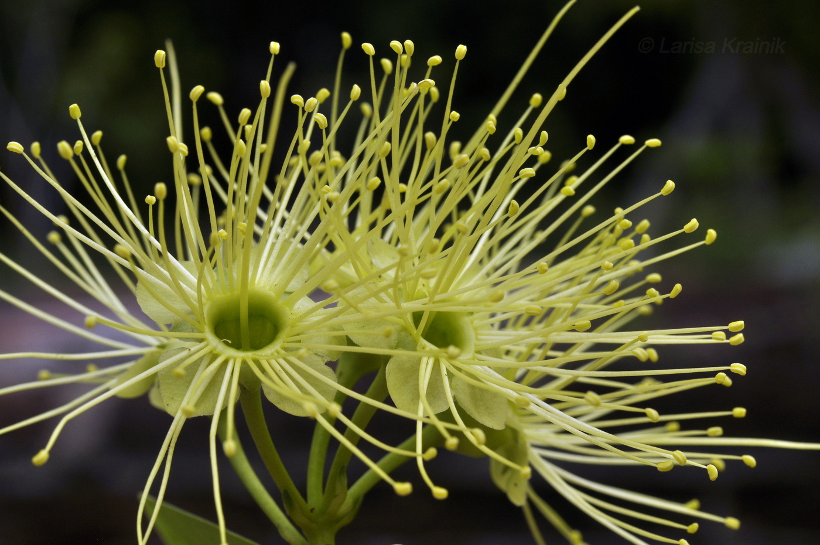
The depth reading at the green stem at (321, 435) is 10.5 centimeters.
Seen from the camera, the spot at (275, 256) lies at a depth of 10.0 centimeters.
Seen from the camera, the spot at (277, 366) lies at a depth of 9.3 centimeters.
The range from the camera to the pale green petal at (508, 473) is 10.7 centimeters.
